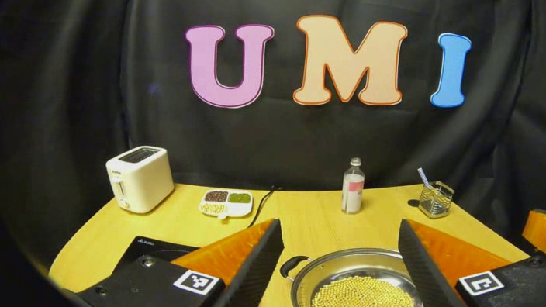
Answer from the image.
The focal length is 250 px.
deeper object, point (311, 169) vs point (284, 17) = Point (311, 169).
depth at point (184, 86) = 78.6cm.
measured depth of point (171, 187) = 79.3cm.
deeper of point (342, 258) and point (185, 42) = Point (185, 42).
range to point (170, 232) = 59.1cm.
